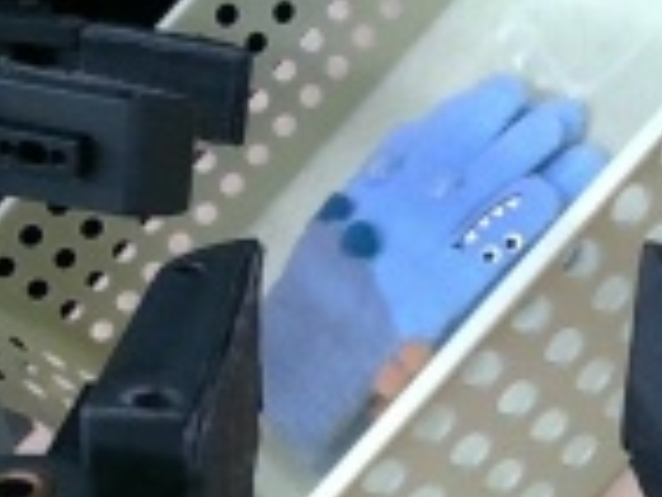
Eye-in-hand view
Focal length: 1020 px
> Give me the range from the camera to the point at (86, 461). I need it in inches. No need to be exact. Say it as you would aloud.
Three inches.
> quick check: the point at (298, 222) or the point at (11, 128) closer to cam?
The point at (11, 128).
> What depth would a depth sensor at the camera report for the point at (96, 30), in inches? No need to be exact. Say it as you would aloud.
Nine inches.
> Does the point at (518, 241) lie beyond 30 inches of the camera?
No.
